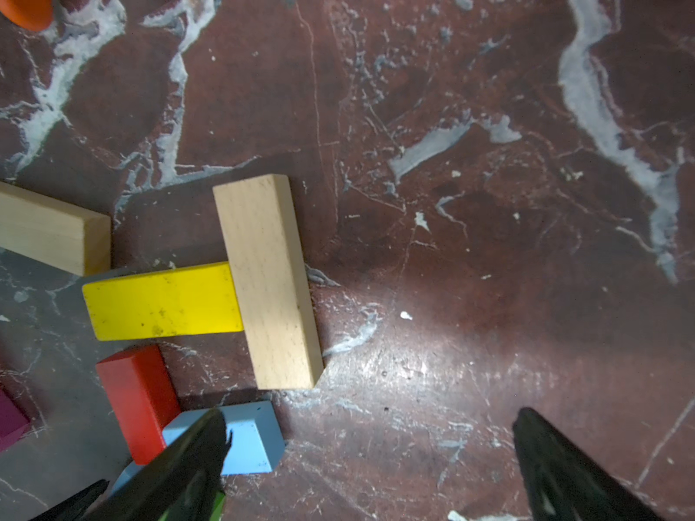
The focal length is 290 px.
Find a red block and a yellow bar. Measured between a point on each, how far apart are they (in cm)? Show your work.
Red block: at (133, 375), depth ≈ 15.5 cm
Yellow bar: at (182, 301), depth ≈ 14.1 cm
Offset across the image ≈ 5.3 cm
Depth offset = 15.5 - 14.1 = 1.4 cm
Total distance = √(offset across the image² + depth offset²) = √(5.3² + 1.4²) = 5.5 cm
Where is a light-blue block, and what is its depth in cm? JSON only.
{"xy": [258, 447], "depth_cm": 14.6}
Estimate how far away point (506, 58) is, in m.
0.106
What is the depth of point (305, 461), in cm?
16.1
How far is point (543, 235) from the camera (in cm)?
11.4
